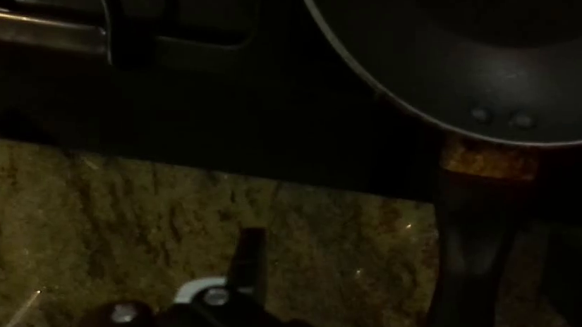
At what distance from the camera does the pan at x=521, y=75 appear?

Around 21.1 centimetres.

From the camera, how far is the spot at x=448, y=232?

Around 20.6 centimetres.

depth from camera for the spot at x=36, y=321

Around 35.0 centimetres.

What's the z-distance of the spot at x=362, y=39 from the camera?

Around 18.6 centimetres.

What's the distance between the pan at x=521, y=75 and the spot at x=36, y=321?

Around 33.3 centimetres.

